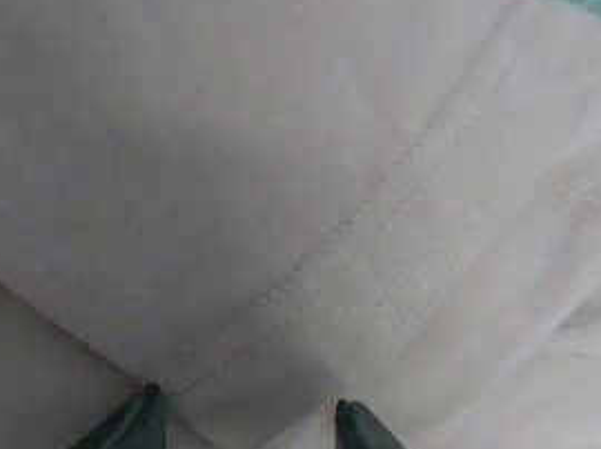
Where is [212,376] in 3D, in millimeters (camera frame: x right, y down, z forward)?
(-16, 27, 153)

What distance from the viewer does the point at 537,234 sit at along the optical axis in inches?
7.00

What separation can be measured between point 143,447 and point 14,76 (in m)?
0.056

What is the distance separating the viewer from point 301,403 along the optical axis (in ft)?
0.534

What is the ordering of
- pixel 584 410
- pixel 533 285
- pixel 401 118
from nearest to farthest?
1. pixel 401 118
2. pixel 533 285
3. pixel 584 410

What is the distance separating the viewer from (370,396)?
16.9 cm

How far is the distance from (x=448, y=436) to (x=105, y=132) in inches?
4.22

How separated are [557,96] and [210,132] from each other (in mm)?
73

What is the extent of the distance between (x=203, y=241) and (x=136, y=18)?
0.121 ft

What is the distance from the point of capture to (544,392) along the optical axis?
0.209 metres

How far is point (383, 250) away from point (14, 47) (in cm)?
7.2

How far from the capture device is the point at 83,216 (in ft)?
0.442

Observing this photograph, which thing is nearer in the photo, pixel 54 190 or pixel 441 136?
pixel 54 190

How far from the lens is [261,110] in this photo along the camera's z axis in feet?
0.465

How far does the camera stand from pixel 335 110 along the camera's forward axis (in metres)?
0.148

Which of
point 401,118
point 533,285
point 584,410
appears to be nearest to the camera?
point 401,118

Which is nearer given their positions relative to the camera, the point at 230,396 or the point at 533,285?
the point at 230,396

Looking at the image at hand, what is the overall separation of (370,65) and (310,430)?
0.070 metres

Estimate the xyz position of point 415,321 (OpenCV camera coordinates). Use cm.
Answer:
(2.2, 1.9, 16.7)

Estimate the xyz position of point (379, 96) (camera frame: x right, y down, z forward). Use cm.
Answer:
(1.3, -2.1, 15.2)

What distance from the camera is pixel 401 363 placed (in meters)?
0.169

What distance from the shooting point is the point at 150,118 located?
13.4 centimetres

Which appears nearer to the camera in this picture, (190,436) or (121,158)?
(121,158)
